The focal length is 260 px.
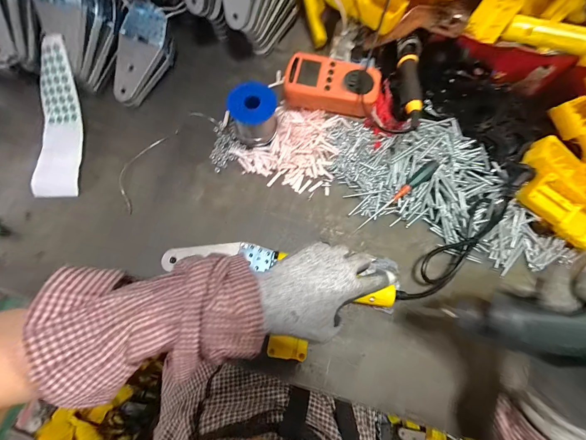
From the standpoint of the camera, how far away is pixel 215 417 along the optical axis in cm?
38.7

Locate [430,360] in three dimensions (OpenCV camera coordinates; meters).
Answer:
(0.172, 0.175, 0.323)

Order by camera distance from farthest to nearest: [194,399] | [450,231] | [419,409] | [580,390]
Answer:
[194,399]
[450,231]
[419,409]
[580,390]

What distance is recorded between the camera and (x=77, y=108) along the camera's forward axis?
1.237 ft

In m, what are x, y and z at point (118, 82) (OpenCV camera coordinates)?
(-0.262, -0.207, 0.389)

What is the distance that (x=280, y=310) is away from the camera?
0.793 feet

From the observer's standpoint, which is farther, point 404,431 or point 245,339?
point 404,431

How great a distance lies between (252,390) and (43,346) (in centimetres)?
34.8

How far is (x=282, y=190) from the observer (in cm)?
38.1

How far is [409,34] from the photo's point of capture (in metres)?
0.37

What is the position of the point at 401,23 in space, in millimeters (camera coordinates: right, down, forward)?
(153, -276, 364)

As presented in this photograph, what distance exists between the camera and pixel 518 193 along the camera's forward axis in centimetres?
36.5

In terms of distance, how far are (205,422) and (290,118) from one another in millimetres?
469

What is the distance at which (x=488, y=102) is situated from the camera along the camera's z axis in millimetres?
383

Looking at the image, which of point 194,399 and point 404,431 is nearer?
point 194,399

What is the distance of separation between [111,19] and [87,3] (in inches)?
1.46

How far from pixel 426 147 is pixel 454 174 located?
2.20 inches

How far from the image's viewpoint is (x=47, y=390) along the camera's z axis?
0.554 feet

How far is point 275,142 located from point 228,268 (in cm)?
22.6

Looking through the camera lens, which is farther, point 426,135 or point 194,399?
point 194,399

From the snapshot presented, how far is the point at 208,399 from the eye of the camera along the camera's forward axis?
42.4cm

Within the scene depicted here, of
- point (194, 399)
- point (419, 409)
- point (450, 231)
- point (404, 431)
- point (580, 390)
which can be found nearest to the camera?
point (580, 390)
